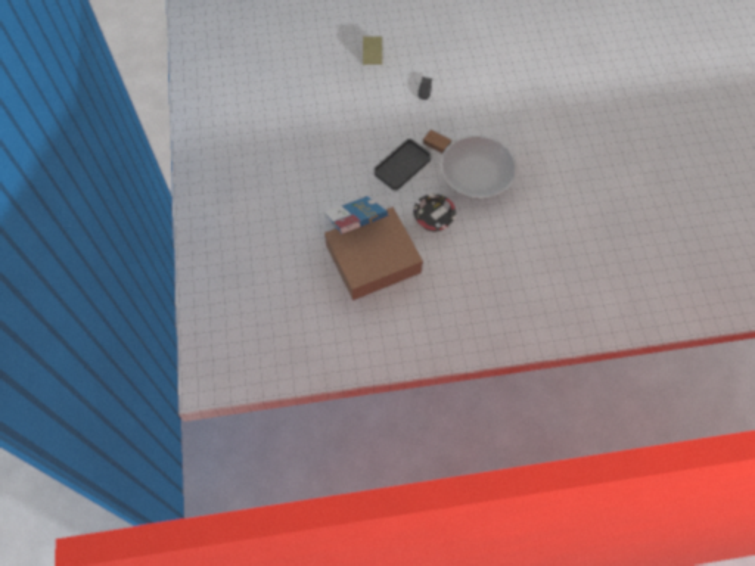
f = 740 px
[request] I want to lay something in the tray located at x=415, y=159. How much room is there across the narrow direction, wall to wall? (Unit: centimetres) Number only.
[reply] 4
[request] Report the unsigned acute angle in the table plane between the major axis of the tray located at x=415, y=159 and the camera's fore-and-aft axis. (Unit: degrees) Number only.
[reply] 42
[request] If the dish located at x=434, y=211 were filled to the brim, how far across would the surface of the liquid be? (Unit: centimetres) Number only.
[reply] 5
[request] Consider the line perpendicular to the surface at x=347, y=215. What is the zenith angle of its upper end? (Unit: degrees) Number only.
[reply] 39
